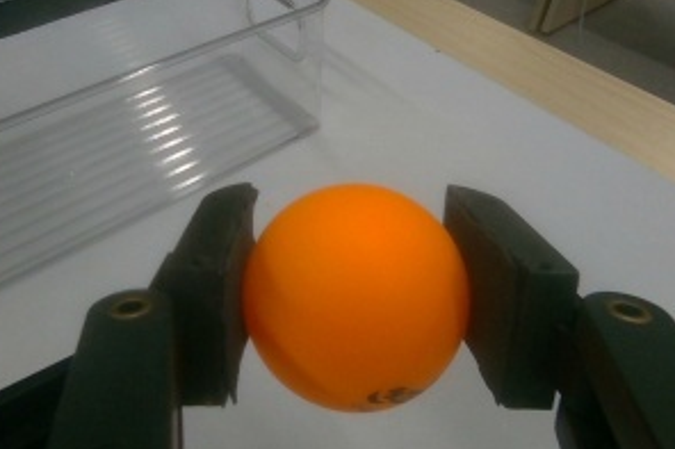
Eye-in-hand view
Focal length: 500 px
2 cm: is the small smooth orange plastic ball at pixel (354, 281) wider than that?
Yes
